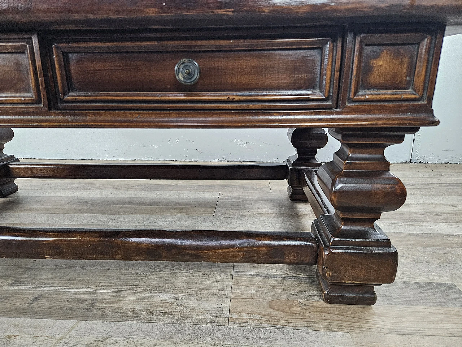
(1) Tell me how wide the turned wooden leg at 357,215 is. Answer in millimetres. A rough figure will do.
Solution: 129mm
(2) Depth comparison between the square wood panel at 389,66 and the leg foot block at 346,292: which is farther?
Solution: The leg foot block
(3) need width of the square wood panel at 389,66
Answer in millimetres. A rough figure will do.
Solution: 121mm
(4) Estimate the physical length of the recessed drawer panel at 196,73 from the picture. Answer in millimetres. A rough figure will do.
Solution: 417mm
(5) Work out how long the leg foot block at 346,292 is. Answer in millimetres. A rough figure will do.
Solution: 102mm
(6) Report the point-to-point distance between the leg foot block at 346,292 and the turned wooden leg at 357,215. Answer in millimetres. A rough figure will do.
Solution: 146mm
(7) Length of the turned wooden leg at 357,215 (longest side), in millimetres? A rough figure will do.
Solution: 289mm
